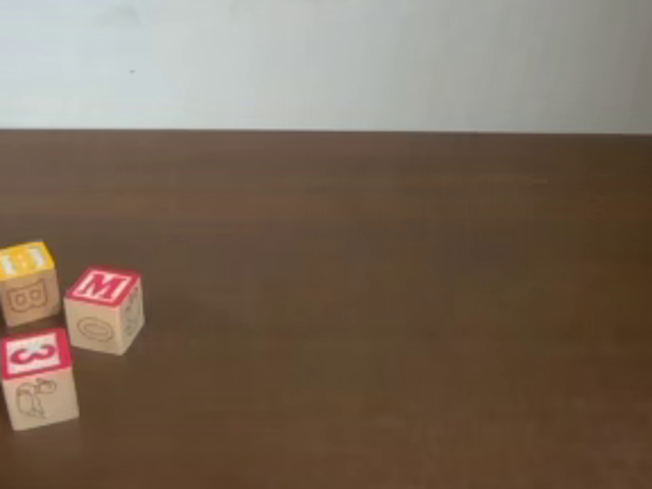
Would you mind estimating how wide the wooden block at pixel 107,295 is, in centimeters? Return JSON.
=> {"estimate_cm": 3.7}
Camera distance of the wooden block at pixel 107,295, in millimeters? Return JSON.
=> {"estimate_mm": 369}
